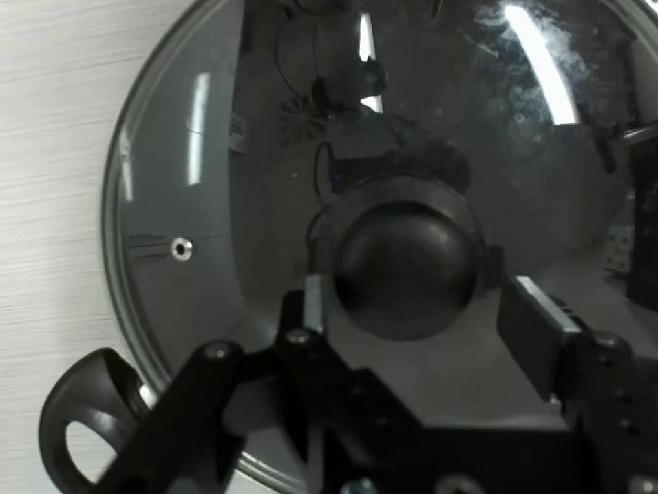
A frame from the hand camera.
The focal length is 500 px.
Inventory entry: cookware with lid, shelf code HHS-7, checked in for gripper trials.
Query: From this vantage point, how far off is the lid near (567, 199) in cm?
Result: 21.0 cm
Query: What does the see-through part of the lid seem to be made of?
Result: It seems to be made of glass.
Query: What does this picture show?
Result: A robot gripper is positioned over the black knob of a clear, metal-rimmed lid on a piece of cookware that sits on a pale surface.
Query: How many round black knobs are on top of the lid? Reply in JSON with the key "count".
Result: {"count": 1}
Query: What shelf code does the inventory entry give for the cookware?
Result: Shelf code HHS-7
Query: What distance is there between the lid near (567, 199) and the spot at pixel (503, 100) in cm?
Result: 4.9 cm
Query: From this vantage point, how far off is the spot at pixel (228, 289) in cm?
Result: 22.3 cm
